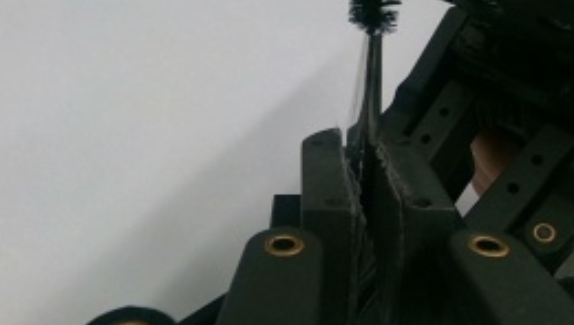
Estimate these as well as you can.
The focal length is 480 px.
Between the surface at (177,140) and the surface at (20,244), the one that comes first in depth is the surface at (20,244).
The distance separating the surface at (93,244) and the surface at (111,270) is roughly 1.6 cm.
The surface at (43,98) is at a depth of 27.7 cm.
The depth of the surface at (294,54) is 34.9 cm.
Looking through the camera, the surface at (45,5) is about 34.1 cm away.
